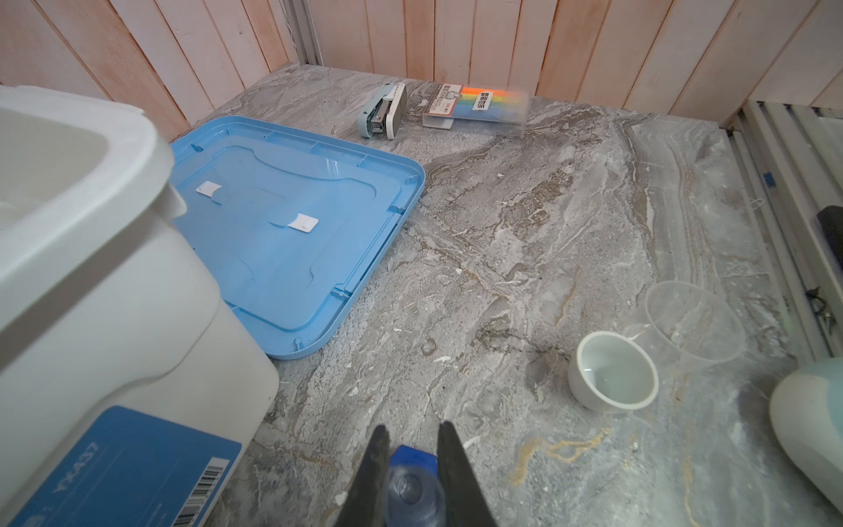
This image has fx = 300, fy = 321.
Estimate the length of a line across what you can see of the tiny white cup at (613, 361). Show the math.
Actual span ≈ 4.6 cm
Edges: (613, 332), (613, 412)
Span in the image = 412 − 332 = 80 px
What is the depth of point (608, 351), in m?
0.196
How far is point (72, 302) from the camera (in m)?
0.082
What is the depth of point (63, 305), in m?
0.080
